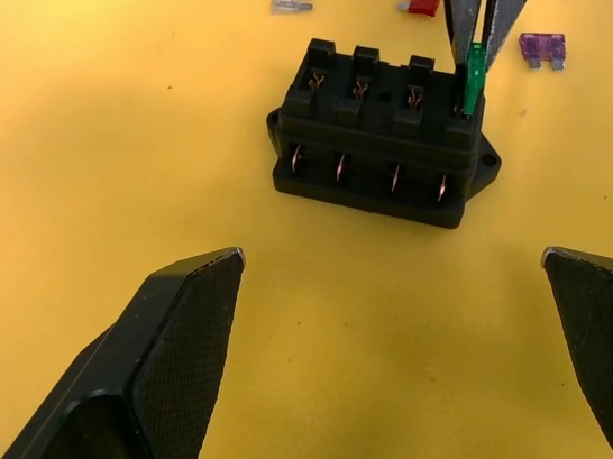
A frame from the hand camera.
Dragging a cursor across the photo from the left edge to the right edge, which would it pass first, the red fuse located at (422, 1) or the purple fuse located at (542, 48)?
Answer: the red fuse
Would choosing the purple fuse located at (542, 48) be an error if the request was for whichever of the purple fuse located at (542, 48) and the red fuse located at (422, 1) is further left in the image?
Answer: yes
